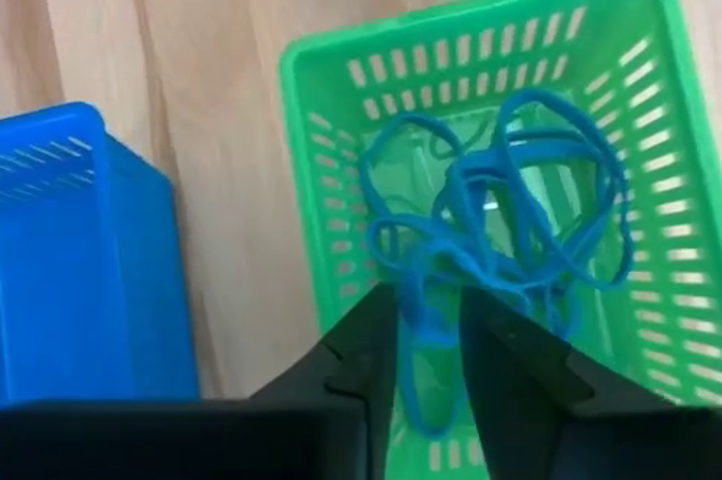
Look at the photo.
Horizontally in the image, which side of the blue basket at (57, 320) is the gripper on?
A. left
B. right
B.
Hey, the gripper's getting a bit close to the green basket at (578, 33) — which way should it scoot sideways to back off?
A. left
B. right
A.
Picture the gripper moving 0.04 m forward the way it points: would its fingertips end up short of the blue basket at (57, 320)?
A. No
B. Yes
B.
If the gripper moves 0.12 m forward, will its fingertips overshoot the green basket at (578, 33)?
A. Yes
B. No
A.
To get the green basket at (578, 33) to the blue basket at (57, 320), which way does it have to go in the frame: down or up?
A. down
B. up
A.
